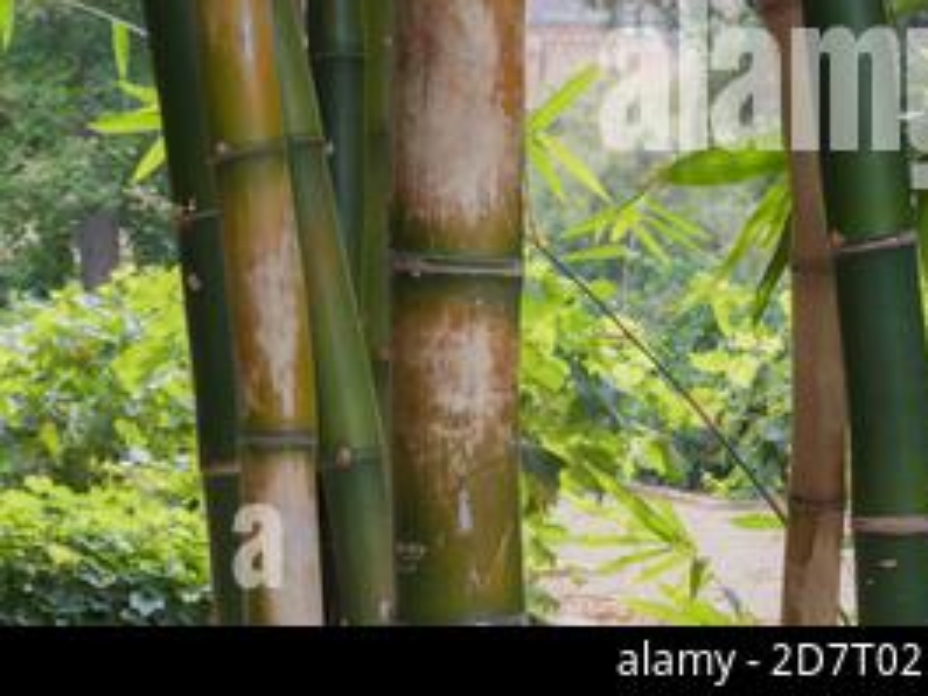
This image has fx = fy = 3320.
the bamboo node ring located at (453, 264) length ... 0.4 feet
